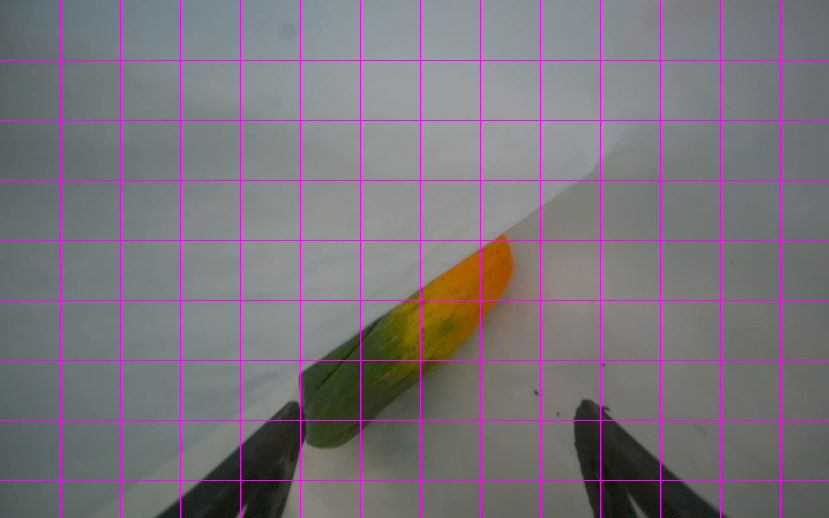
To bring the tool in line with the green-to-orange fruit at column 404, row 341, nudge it left.
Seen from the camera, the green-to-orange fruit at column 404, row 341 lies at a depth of 11.9 cm.
